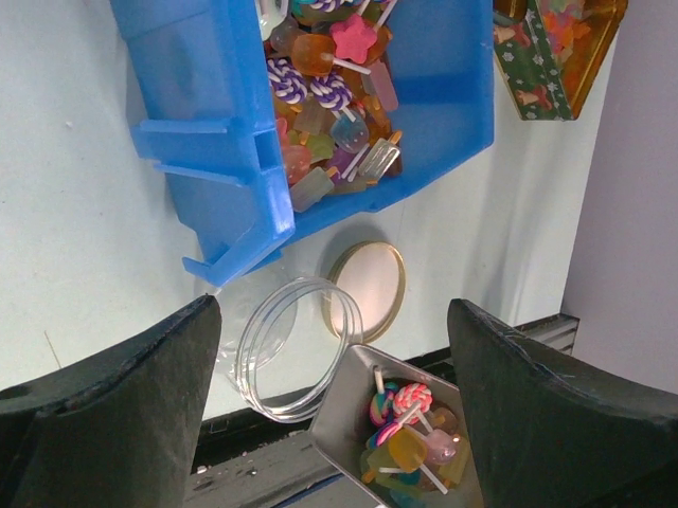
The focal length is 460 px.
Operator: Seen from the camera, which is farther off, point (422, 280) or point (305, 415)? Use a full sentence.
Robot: Between point (422, 280) and point (305, 415), the object deeper in the scene is point (422, 280).
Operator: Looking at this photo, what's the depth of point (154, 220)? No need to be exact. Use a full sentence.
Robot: Point (154, 220) has a depth from the camera of 244 mm.
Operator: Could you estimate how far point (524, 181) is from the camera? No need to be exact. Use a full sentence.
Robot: Point (524, 181) is at a depth of 534 mm.
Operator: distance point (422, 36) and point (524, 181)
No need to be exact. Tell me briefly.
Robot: Straight-line distance, point (422, 36) to point (524, 181): 339 mm.
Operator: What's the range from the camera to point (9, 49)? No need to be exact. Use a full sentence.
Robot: Point (9, 49) lies at roughly 187 mm from the camera.
